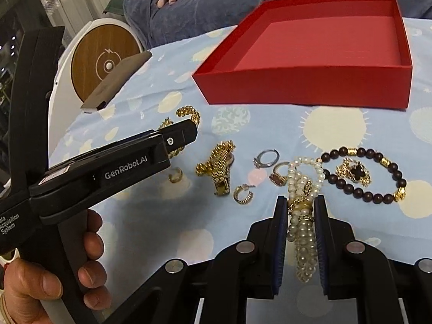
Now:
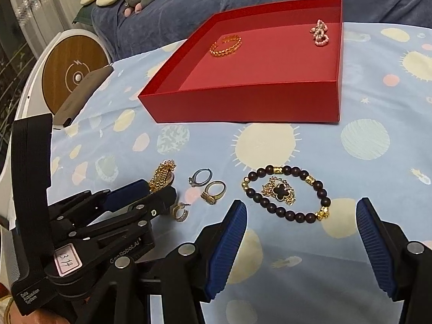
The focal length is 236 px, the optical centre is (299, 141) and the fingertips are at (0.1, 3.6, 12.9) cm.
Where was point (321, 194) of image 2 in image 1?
[397, 175]
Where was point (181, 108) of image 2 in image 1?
[240, 89]
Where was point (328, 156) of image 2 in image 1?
[400, 140]
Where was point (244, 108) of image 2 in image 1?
[311, 90]
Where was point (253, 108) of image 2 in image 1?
[320, 91]
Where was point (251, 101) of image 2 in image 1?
[320, 83]
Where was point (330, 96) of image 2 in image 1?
[403, 82]
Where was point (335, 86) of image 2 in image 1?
[409, 72]
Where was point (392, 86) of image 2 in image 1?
out of view
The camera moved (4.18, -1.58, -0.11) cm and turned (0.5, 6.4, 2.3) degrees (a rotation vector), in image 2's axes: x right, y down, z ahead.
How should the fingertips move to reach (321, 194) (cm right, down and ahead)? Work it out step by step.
Same point in image 1: (397, 175)
Lens distortion: too large to triangulate
Depth by eye ≈ 18.3 cm
Right of the camera = (x - centre x) * depth / focal length = (321 - 299) * 18.3 / 236 = 1.7 cm
Down from the camera = (y - centre y) * depth / focal length = (194 - 141) * 18.3 / 236 = 4.1 cm
Offset = (right, down, depth) - fingertips = (1.7, 4.1, 18.3) - (0.1, 3.6, 12.9) = (1.6, 0.5, 5.4) cm
Would the fingertips close on that exact spot? no
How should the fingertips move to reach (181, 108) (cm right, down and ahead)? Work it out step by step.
Same point in image 1: (240, 89)
Lens distortion: too large to triangulate
Depth by eye ≈ 24.3 cm
Right of the camera ≈ -13.5 cm
Down from the camera ≈ -3.7 cm
Offset = (right, down, depth) - fingertips = (-13.5, -3.7, 24.3) - (0.1, 3.6, 12.9) = (-13.6, -7.3, 11.4) cm
Would the fingertips close on that exact spot? no
